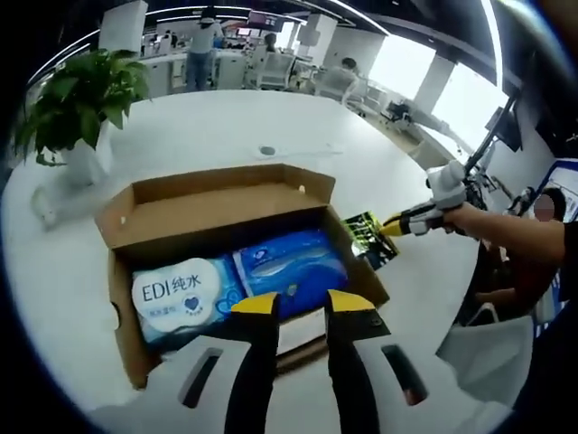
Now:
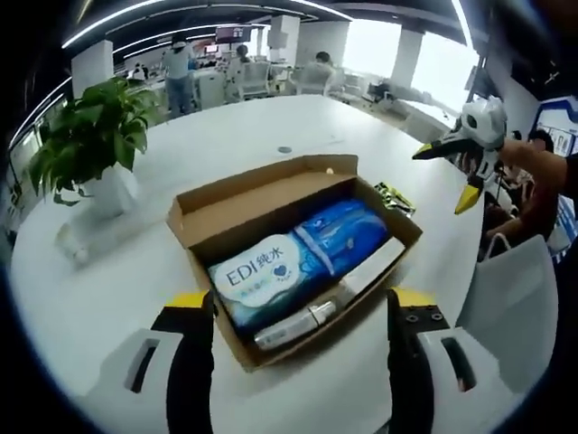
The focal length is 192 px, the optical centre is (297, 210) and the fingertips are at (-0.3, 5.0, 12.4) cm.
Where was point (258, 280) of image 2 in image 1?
[168, 305]
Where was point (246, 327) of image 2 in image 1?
[152, 345]
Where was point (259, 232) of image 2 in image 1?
[190, 249]
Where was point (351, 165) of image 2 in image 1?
[325, 189]
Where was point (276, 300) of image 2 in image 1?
[182, 332]
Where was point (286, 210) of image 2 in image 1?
[232, 229]
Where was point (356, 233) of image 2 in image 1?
[303, 279]
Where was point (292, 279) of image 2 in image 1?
[201, 317]
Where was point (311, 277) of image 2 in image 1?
[226, 319]
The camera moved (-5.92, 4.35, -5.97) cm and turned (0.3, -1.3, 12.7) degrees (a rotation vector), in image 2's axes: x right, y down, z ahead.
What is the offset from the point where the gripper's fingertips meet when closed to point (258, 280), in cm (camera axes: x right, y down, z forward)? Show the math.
Same point in image 1: (168, 305)
Lens distortion: too large to triangulate
Depth ≈ 20.7 cm
Right of the camera ≈ -4.4 cm
Down from the camera ≈ 8.0 cm
From the fingertips = (right, down, depth) - fingertips = (-4.4, 8.0, 20.7) - (-0.3, 5.0, 12.4) = (-4.1, 3.0, 8.3) cm
Would the fingertips close on that exact spot? no
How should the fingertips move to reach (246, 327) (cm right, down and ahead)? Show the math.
Same point in image 1: (152, 345)
Lens distortion: too large to triangulate
Depth ≈ 18.3 cm
Right of the camera ≈ -5.8 cm
Down from the camera ≈ 13.3 cm
From the fingertips = (right, down, depth) - fingertips = (-5.8, 13.3, 18.3) - (-0.3, 5.0, 12.4) = (-5.5, 8.3, 5.9) cm
Would the fingertips close on that exact spot? no
